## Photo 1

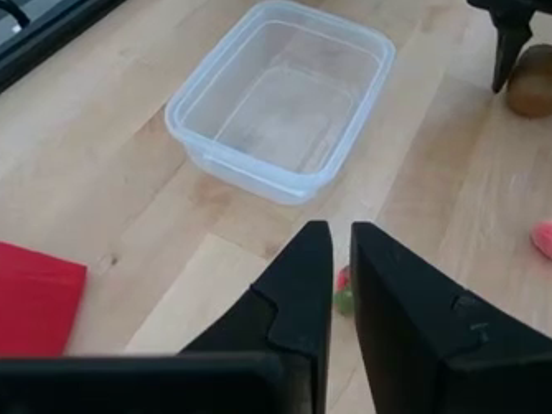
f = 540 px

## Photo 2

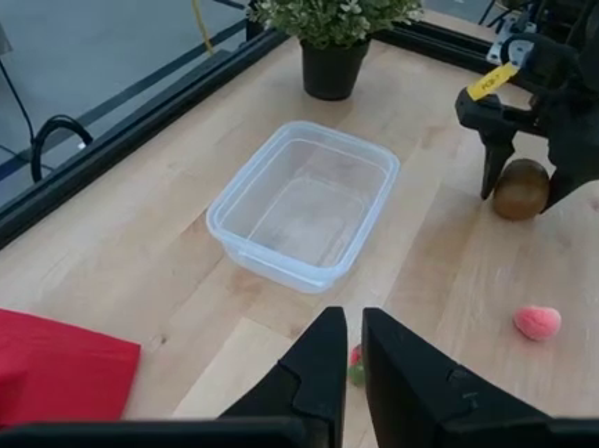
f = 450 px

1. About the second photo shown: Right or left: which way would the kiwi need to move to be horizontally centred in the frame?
left
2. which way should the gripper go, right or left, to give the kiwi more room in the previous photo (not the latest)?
left
